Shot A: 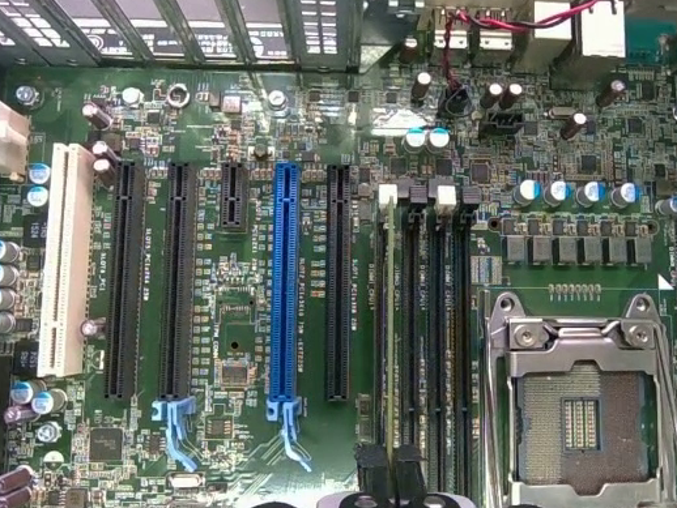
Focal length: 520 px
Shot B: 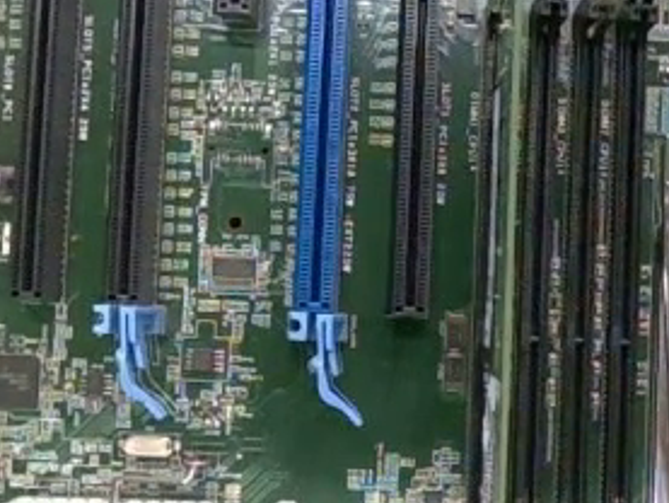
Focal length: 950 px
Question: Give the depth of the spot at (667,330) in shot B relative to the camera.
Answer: about 20.9 cm

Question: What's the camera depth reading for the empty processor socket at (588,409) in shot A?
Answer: about 19.6 cm

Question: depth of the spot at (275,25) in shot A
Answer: about 18.9 cm

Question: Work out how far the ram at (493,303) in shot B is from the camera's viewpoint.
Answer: about 21.5 cm

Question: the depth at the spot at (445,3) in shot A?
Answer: about 19.8 cm

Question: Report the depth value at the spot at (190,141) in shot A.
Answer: about 21.4 cm

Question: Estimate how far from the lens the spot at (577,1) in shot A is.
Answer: about 19.1 cm

